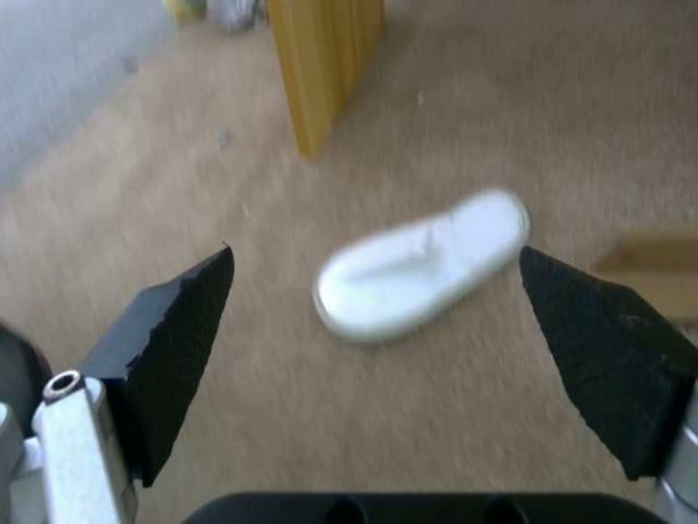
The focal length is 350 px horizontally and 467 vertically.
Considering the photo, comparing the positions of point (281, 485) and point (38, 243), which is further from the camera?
point (38, 243)

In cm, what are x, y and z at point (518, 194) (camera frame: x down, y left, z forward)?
(-6.6, -22.1, 45.3)

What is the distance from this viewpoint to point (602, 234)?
1.317 ft

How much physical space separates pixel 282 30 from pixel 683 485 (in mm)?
494

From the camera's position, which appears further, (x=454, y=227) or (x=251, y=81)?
(x=251, y=81)

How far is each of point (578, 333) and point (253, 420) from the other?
0.33 metres

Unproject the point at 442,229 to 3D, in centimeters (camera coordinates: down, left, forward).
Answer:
(-2.9, -11.0, 41.1)

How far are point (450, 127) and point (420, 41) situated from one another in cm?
23.9

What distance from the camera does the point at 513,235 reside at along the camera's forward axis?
400mm

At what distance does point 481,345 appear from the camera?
35.8cm

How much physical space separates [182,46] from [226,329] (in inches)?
28.60

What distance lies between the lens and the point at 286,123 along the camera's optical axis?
62.9 cm

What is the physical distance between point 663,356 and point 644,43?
729mm

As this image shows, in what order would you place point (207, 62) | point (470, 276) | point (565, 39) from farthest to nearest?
point (207, 62) → point (565, 39) → point (470, 276)

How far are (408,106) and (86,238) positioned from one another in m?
0.55

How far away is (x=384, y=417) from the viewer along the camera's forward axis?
0.34 m

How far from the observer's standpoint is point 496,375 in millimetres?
341

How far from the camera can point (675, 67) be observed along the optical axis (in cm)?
53.4

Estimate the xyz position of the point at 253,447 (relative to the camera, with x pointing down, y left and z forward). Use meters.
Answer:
(0.137, 0.093, 0.343)

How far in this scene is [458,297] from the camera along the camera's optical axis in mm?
390

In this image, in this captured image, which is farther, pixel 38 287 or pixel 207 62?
pixel 207 62

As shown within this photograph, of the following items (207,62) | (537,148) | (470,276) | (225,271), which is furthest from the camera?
(207,62)

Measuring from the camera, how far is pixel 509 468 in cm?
29.9
